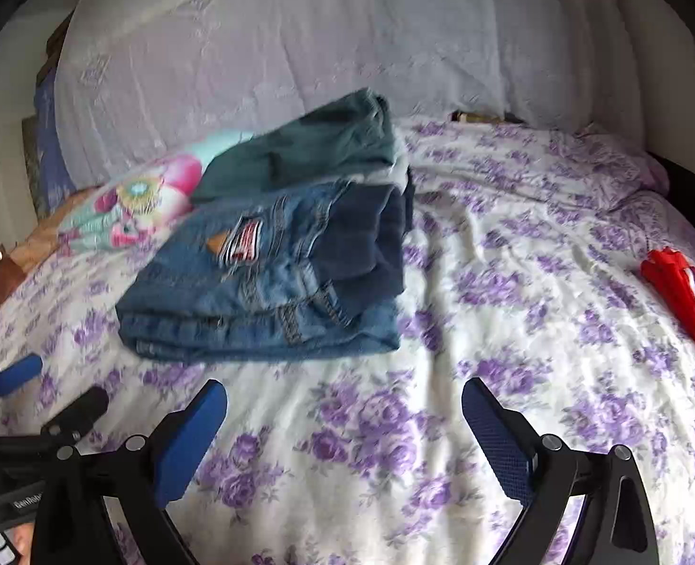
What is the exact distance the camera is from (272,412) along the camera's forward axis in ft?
0.50

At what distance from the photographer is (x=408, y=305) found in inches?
9.11

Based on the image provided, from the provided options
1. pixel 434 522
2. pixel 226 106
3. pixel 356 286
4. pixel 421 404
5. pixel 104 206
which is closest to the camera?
pixel 434 522

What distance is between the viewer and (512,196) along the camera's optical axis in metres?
0.40

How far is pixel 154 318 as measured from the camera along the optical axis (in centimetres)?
18.6

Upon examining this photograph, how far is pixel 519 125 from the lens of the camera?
48.5cm

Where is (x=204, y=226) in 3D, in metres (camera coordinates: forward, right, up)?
(0.242, -0.130, 0.053)

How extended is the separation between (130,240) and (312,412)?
436 mm

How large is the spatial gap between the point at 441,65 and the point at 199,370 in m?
0.66

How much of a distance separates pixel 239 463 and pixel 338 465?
5.3cm

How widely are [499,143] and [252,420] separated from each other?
1.968 ft

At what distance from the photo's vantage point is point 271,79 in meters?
0.58

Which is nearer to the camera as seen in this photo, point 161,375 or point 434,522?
point 434,522

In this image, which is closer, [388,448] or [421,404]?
[388,448]

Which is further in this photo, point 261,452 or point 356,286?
point 356,286

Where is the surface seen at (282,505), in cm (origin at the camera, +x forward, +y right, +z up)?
(10.6, -3.0, -10.4)

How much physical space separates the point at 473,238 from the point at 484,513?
0.28 metres

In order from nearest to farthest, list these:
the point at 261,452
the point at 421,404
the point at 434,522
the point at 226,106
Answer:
the point at 434,522 → the point at 261,452 → the point at 421,404 → the point at 226,106

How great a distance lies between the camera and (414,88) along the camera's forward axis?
0.51 m

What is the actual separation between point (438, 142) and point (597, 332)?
17.38 inches

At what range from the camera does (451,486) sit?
11.1 cm

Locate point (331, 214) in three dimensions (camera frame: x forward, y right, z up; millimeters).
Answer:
(214, -12, 51)

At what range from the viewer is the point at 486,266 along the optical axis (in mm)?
261
